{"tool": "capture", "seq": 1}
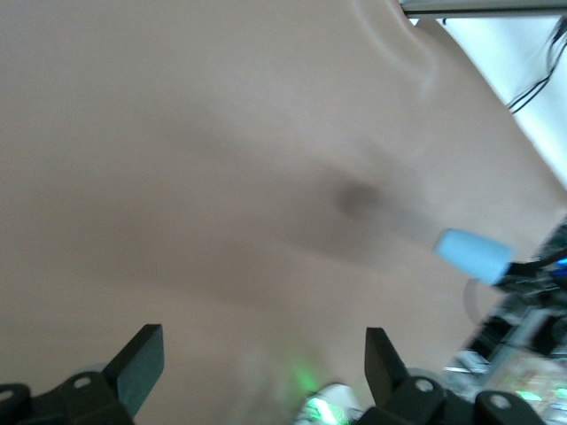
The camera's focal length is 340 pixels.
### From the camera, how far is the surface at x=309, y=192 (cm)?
about 69.2cm

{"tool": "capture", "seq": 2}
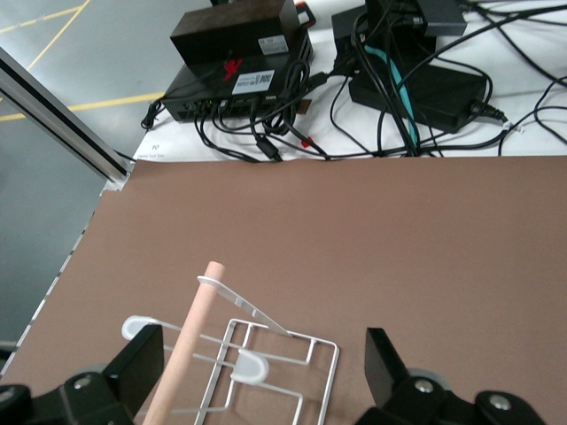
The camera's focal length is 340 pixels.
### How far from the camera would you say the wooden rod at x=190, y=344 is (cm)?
about 23.1cm

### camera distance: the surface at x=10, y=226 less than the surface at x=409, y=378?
nope

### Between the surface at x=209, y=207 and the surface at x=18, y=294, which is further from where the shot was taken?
the surface at x=18, y=294

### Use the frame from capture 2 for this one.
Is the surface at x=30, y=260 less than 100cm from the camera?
nope

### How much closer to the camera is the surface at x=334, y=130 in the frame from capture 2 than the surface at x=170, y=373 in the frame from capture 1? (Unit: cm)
19.7cm

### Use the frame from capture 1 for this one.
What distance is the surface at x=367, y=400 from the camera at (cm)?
about 125.1cm

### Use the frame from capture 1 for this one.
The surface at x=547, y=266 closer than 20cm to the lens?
nope

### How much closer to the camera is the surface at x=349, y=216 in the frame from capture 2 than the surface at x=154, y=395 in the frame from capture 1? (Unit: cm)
30.9cm

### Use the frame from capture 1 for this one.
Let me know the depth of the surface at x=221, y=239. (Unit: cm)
about 64.5cm

